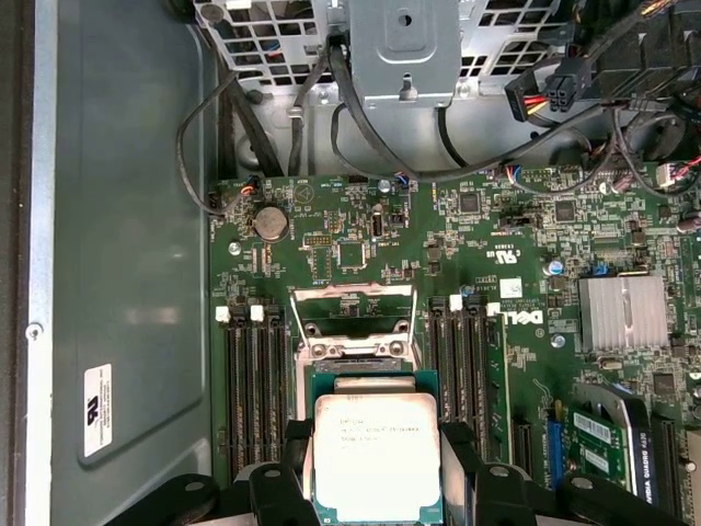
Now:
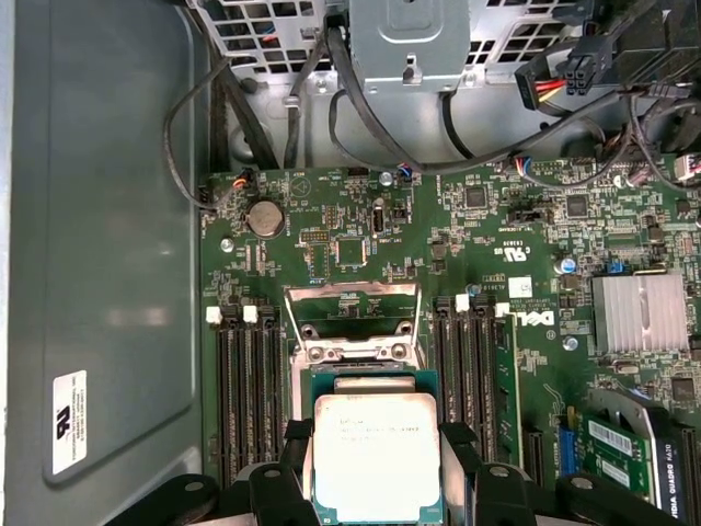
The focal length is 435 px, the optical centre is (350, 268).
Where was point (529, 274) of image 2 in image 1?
[519, 276]
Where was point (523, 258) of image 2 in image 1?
[513, 260]
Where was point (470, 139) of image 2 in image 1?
[464, 148]
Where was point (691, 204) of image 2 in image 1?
[672, 209]
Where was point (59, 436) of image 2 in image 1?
[89, 423]
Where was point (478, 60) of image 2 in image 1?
[471, 73]
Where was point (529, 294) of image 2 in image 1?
[519, 294]
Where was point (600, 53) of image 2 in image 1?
[580, 74]
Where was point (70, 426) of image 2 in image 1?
[98, 414]
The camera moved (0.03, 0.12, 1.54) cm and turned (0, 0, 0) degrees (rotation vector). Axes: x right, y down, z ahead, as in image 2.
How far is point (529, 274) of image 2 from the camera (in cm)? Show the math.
Match in image 1: (519, 276)
Lens distortion: small
With the camera's turn undone = (519, 276) rotated by (0, 0, 0) degrees = (519, 276)
Parallax in x = 519 - 529 = -10 px
Pixels from centre = 519 - 350 = 169 px
Depth = (focal length * move right - pixels from centre * move ahead) / parallax = (435 * 0.03 - 169 * 1.54) / (-10) = (13.05 - 260.26) / (-10) = -247.21 / (-10) = 24.7 cm
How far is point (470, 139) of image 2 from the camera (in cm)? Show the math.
Match in image 1: (464, 148)
Lens distortion: small
With the camera's turn undone = (464, 148) rotated by (0, 0, 0) degrees = (464, 148)
Parallax in y = 148 - 139 = 9 px, too small to triangulate
Estimated depth ≈ 26.7 cm
